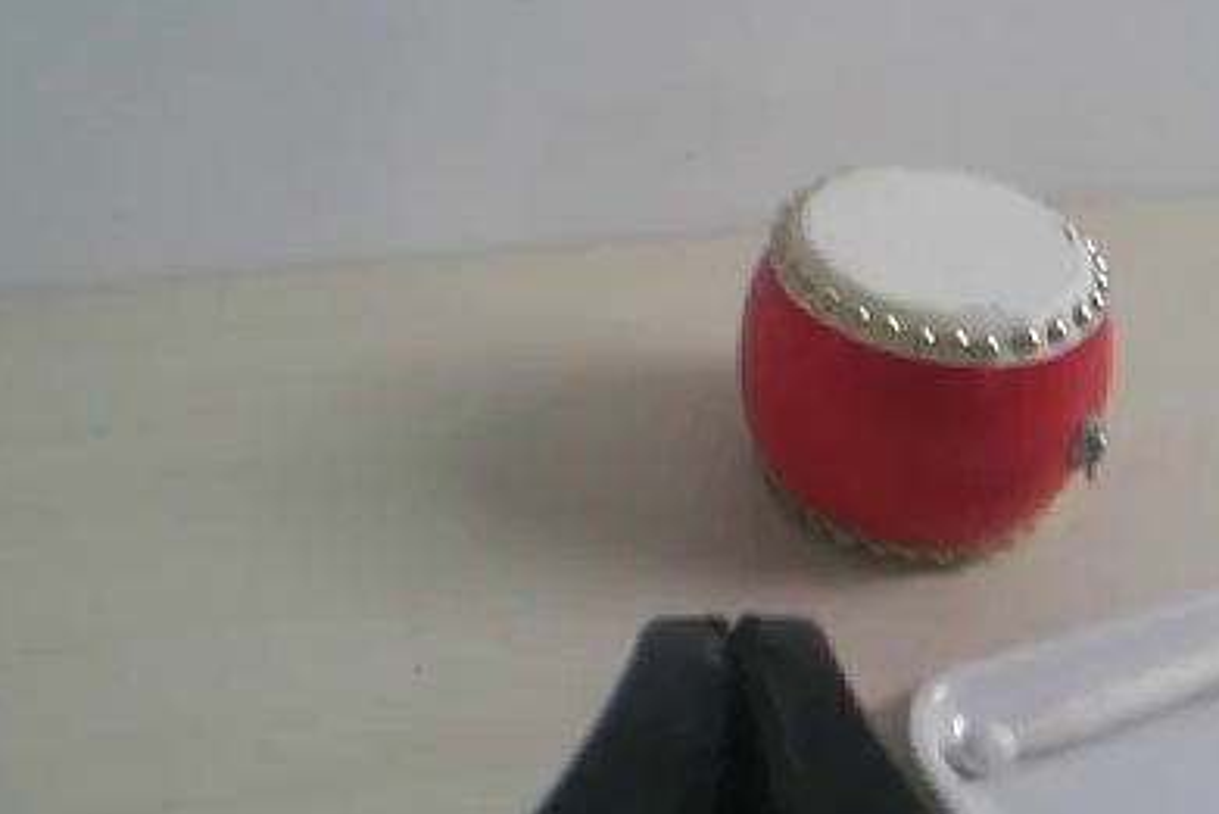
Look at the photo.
<question>How much is the width of the drum?</question>
<answer>13.0 cm</answer>
<question>Give an estimate of the distance between the drumstick near (1092,715) and the drum near (927,313).</question>
<answer>14.2 cm</answer>
<question>Tell me the distance from the camera to the drum.</question>
<answer>51.2 cm</answer>
